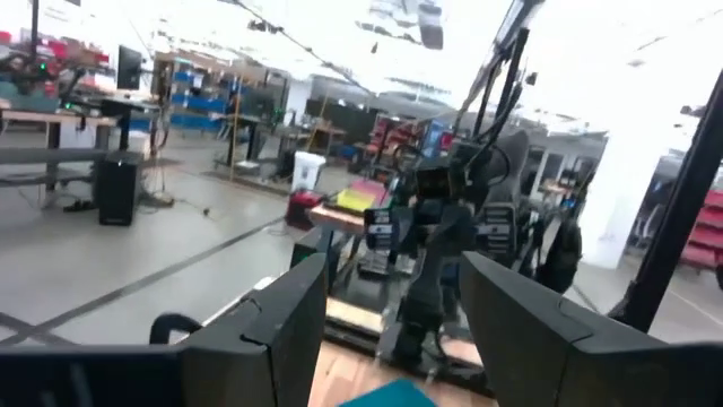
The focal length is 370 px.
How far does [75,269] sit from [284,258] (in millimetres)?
1509

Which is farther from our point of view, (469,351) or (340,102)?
(340,102)

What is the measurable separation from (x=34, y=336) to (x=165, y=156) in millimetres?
4362

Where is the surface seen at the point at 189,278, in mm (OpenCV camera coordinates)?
(-1255, 520, 2619)

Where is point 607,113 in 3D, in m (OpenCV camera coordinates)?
(2.968, -1.130, 4.419)

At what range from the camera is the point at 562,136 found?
4578 mm

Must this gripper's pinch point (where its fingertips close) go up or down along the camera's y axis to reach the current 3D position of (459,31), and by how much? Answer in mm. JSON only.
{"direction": "up", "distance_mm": 2228}

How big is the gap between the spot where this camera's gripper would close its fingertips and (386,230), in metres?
0.36

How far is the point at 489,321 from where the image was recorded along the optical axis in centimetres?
8.6

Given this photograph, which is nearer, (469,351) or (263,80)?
(469,351)

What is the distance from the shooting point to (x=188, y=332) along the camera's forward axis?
654mm

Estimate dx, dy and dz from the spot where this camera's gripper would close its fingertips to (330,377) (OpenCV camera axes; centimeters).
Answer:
(-7.1, 29.2, 55.5)

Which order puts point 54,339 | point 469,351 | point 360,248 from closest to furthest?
point 469,351 < point 54,339 < point 360,248

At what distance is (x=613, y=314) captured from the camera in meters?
0.64

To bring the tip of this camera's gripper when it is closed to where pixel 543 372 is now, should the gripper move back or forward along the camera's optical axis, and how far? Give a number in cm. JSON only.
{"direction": "back", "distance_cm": 4.4}

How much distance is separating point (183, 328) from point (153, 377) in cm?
71.6

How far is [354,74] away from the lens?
5.16 metres

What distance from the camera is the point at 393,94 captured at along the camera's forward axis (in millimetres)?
5103

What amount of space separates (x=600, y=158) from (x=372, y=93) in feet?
10.05

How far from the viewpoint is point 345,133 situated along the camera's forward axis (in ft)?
17.49

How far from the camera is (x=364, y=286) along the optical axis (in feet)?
9.35

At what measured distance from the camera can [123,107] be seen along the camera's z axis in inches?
144.27

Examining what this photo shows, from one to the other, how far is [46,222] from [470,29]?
15.834ft

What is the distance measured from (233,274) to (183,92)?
12.541 ft

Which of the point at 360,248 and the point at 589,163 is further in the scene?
the point at 589,163

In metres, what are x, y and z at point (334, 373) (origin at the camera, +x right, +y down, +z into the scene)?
(-0.054, 0.310, 0.677)

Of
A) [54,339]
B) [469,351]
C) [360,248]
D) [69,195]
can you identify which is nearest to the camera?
[469,351]
